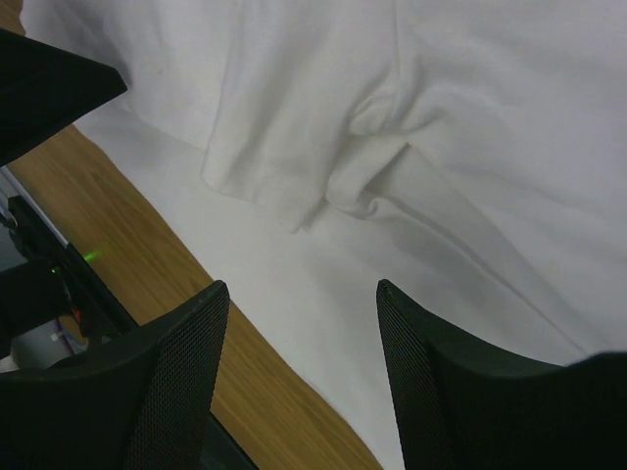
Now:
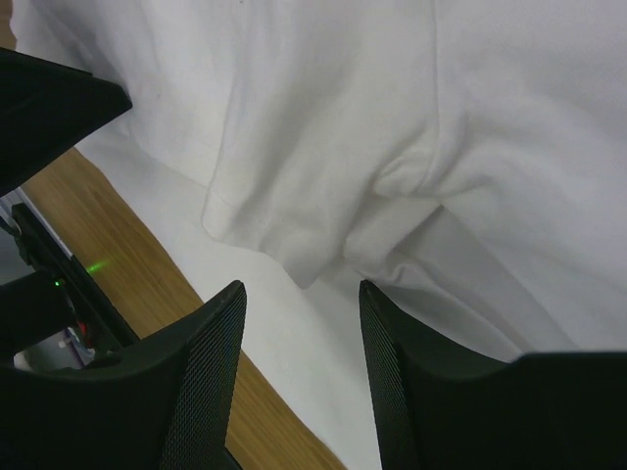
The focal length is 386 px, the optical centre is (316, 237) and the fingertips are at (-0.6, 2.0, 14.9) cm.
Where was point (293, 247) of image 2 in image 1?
[282, 194]
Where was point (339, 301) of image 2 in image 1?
[324, 239]
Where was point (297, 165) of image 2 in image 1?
[285, 117]
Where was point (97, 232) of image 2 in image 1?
[95, 215]
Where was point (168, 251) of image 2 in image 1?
[166, 219]
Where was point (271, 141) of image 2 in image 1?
[263, 95]
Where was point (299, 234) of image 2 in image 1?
[287, 181]
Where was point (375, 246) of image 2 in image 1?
[353, 181]
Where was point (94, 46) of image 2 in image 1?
[100, 30]
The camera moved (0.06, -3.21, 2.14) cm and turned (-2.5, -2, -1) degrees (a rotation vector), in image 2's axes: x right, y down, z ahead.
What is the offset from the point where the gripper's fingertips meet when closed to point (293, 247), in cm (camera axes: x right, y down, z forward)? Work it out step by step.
Match in image 1: (282, 194)
Lens distortion: small
Without the rotation = (282, 194) rotated by (2.5, 2, 1) degrees = (296, 177)
Parallax in y = 177 - 247 = -70 px
Pixels from centre = 177 - 237 = -60 px
Depth = (focal length × move down - pixels from centre × move ahead) / parallax = (386 × (-3.21) - (-60) × 2.14) / (-70) = (-1239.06 - (-128.4)) / (-70) = -1110.66 / (-70) = 15.9 cm
Right of the camera = (x - centre x) × depth / focal length = (293 - 316) × 15.9 / 386 = -0.9 cm
Down from the camera = (y - centre y) × depth / focal length = (247 - 237) × 15.9 / 386 = 0.4 cm
Offset = (right, down, depth) - fingertips = (-0.9, 0.4, 15.9) - (-0.6, 2.0, 14.9) = (-0.3, -1.6, 1.0) cm
Is that point where the fingertips would close? no
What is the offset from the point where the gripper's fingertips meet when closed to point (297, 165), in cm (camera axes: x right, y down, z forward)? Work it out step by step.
Match in image 1: (285, 117)
Lens distortion: small
Without the rotation = (285, 117) rotated by (2.5, 2, 1) degrees = (300, 98)
Parallax in y = 98 - 165 = -67 px
Pixels from centre = 98 - 237 = -139 px
Depth = (focal length × move down - pixels from centre × move ahead) / parallax = (386 × (-3.21) - (-139) × 2.14) / (-67) = (-1239.06 - (-297.46)) / (-67) = -941.6 / (-67) = 14.1 cm
Right of the camera = (x - centre x) × depth / focal length = (297 - 316) × 14.1 / 386 = -0.7 cm
Down from the camera = (y - centre y) × depth / focal length = (165 - 237) × 14.1 / 386 = -2.6 cm
Offset = (right, down, depth) - fingertips = (-0.7, -2.6, 14.1) - (-0.6, 2.0, 14.9) = (-0.1, -4.6, -0.8) cm
Is that point where the fingertips would close? no
